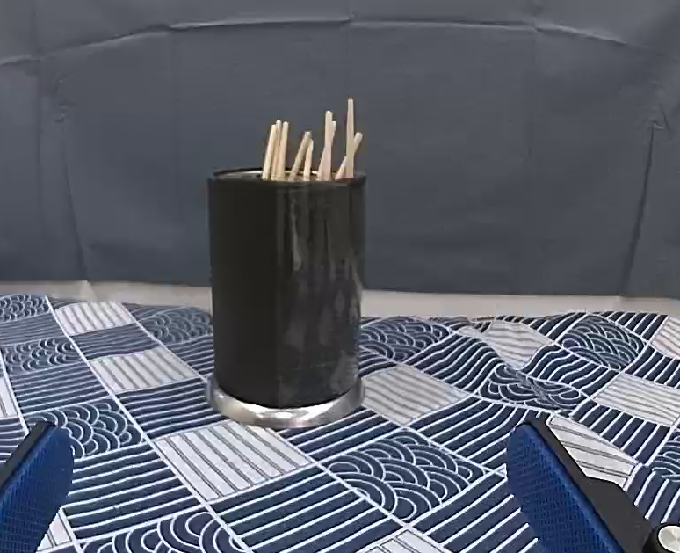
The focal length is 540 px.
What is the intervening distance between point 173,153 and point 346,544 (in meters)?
0.490

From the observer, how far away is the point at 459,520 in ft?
0.848

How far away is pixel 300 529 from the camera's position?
0.252 metres

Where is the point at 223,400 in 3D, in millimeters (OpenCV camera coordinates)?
(-81, 88, 368)

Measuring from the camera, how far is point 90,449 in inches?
11.92

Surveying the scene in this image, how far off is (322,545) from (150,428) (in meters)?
0.153

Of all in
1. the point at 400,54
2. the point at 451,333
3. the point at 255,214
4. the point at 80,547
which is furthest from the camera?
the point at 400,54

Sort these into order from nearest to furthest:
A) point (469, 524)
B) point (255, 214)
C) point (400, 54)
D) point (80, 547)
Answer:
point (80, 547)
point (469, 524)
point (255, 214)
point (400, 54)

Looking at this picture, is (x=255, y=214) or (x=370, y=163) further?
(x=370, y=163)

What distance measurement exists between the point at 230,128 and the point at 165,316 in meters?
0.221

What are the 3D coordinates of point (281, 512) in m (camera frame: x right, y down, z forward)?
(-0.029, 0.124, 0.264)

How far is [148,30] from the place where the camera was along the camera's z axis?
558 mm

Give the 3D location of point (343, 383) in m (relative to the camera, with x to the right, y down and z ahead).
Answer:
(0.003, 0.074, 0.372)

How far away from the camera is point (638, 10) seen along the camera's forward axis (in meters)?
0.518

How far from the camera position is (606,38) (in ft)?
1.741

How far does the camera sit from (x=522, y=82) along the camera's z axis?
1.813 feet

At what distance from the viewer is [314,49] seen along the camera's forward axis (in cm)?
55.7

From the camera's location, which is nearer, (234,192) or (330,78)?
(234,192)

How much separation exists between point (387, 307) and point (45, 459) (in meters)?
0.537

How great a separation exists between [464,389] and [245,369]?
0.172 m

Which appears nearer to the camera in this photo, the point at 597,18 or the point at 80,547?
the point at 80,547

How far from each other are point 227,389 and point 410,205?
320 mm

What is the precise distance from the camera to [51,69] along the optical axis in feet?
1.889
